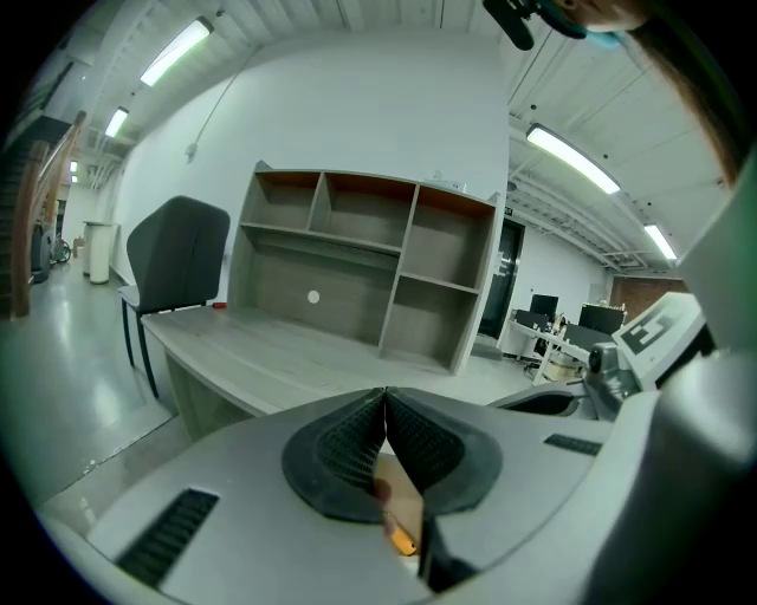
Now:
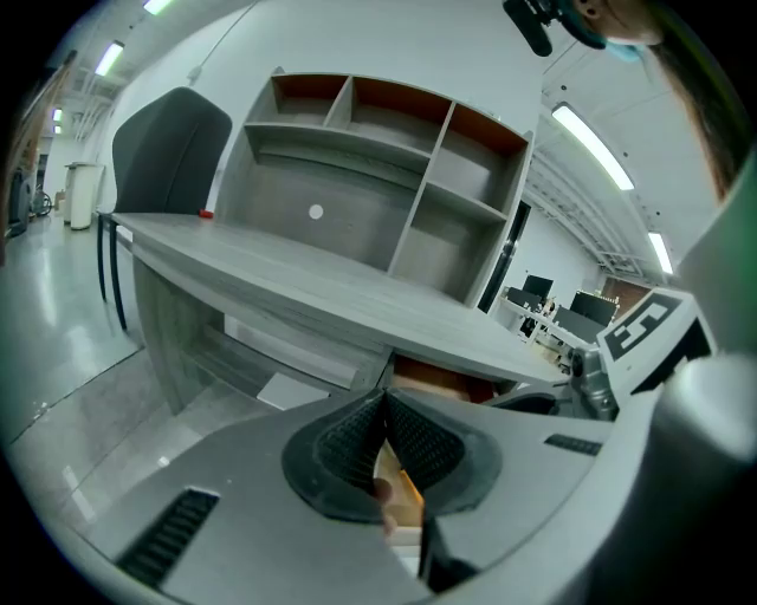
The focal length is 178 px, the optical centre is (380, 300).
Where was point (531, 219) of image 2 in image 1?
[527, 237]
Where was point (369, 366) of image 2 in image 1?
hidden
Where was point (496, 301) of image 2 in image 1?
[505, 325]
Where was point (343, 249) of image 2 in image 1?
[339, 328]
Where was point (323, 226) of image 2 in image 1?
[320, 308]
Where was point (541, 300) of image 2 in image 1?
[549, 319]
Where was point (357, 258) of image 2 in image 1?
[352, 334]
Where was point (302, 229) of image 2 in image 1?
[303, 311]
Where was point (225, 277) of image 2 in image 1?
[253, 407]
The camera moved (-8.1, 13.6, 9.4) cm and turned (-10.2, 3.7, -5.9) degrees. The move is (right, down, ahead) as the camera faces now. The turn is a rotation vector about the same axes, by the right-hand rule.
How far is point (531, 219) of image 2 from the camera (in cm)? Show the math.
Same point in image 1: (527, 237)
Lens distortion: too large to triangulate
Depth ≈ 273.7 cm
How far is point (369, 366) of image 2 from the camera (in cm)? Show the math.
Same point in image 1: hidden, so can't triangulate
Depth ≈ 21.8 cm
